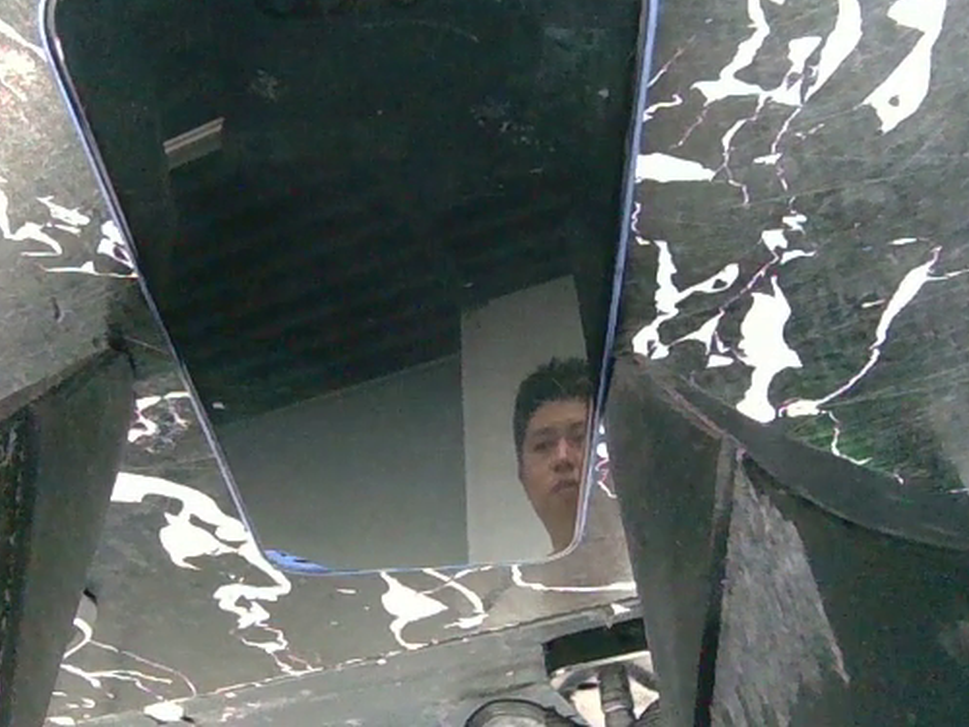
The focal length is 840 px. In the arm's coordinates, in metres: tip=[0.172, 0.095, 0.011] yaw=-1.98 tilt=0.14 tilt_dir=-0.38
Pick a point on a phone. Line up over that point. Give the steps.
Phone: at (351, 68)
Going straight down, the gripper lands at: (362, 369)
Offset right in the picture ≈ 0.000 m
Offset up in the picture ≈ 0.062 m
Picture right, in the arm's axes = (cos(yaw), sin(yaw)) = (cos(-1.98), sin(-1.98)) = (-0.398, -0.917)
Picture up, in the arm's axes = (-sin(yaw), cos(yaw)) = (0.917, -0.398)
Move = offset right × picture right + offset up × picture up = 0.000 × (-0.398, -0.917) + 0.062 × (0.917, -0.398) = (0.057, -0.025) m
New position = tip + move = (0.172, 0.095) + (0.057, -0.025) = (0.229, 0.070) m
Distance to move = √(0.057² + (-0.025)²) = 0.062 m
Lined up already (within 0.02 m)? 0.062 ≥ 0.02, so no
